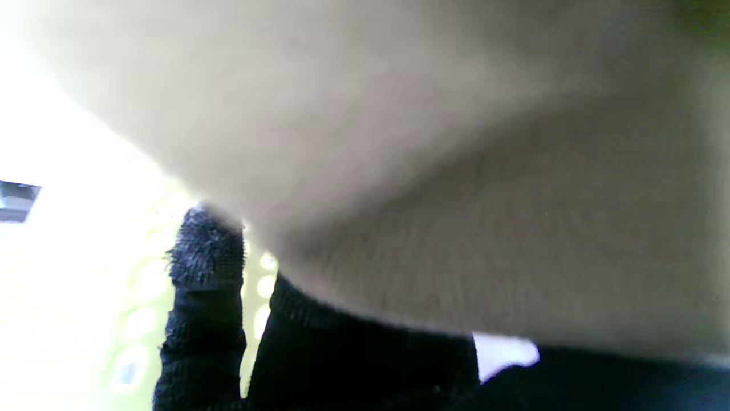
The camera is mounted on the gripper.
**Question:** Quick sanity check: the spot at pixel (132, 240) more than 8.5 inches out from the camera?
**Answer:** no

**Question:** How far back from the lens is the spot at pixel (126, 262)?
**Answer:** approx. 5.5 inches

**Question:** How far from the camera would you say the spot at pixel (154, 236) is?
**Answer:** approx. 5.7 inches

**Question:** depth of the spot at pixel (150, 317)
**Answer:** approx. 5.2 inches

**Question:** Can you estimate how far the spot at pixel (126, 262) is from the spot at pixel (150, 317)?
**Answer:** approx. 1.1 inches

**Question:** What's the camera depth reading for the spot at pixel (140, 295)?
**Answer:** approx. 5.2 inches

